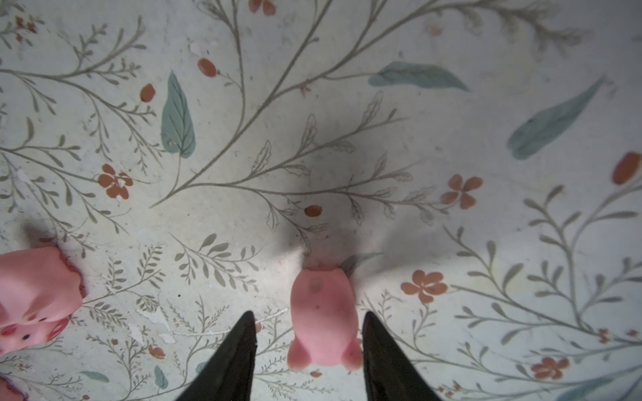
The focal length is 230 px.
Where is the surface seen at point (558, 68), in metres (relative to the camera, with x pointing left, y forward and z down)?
(-0.083, 0.075, -0.039)

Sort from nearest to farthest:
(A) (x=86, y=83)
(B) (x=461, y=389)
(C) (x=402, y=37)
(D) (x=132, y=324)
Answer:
(C) (x=402, y=37) → (A) (x=86, y=83) → (B) (x=461, y=389) → (D) (x=132, y=324)

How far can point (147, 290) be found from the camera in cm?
13.8

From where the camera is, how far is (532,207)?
0.090 metres

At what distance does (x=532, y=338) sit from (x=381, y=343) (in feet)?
0.305

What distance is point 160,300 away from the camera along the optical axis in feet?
0.457

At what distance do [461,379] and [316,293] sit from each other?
102 millimetres

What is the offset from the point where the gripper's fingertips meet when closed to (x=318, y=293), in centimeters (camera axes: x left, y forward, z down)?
(-0.5, 0.3, -1.1)

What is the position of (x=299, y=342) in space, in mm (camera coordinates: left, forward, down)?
(4, 102, 62)

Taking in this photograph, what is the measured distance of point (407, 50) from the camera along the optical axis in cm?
8.0

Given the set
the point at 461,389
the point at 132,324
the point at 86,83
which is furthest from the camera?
the point at 132,324

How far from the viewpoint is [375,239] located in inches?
4.13

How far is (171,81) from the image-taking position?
0.312 feet

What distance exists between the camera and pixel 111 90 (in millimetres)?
100

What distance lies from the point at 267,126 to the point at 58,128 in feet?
0.350

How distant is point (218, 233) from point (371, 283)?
0.082 metres

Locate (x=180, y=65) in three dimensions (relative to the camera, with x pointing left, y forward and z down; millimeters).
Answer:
(53, 93, -50)

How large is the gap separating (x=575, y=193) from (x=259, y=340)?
16.5 centimetres

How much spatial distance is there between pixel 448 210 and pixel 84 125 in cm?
17.2

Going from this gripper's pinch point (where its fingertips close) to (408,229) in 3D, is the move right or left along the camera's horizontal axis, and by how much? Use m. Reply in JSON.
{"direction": "right", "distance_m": 0.045}

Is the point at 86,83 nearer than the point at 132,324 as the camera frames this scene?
Yes

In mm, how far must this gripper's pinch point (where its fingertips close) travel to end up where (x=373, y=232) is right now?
47

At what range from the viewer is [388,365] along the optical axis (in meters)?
0.069

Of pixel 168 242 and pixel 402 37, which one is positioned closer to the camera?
pixel 402 37

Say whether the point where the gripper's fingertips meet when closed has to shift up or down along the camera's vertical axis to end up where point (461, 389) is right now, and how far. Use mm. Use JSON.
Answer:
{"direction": "down", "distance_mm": 52}

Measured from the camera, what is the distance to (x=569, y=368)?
4.41 inches
